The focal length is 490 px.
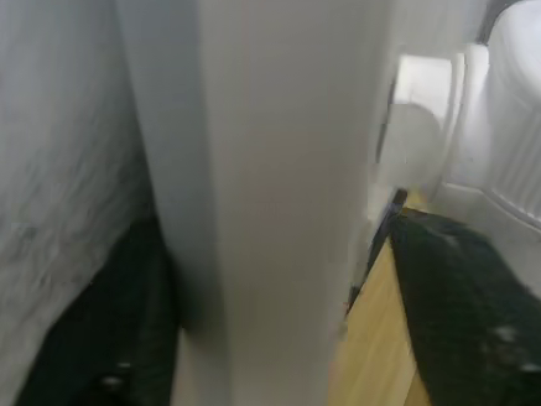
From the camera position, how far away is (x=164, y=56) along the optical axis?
0.058 meters

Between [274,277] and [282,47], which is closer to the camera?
[282,47]

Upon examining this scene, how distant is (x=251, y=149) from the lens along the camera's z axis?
62 mm

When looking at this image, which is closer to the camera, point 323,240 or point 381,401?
point 323,240

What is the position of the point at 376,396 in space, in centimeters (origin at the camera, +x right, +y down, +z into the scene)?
(6.8, 12.4, 31.9)

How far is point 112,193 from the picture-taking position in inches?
3.28

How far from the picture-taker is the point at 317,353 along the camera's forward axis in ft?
0.292

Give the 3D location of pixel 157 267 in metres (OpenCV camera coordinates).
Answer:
(-0.016, 0.009, 0.071)

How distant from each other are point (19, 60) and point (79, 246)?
0.111ft

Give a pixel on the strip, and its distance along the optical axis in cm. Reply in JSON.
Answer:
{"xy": [261, 134], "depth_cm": 6.1}

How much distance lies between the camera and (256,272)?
7.6 cm

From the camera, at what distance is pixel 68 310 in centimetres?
6.6

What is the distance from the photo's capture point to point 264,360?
0.091 m

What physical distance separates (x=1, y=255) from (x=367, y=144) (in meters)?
0.055

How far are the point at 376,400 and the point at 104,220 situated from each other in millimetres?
280

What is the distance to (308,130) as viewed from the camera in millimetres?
60
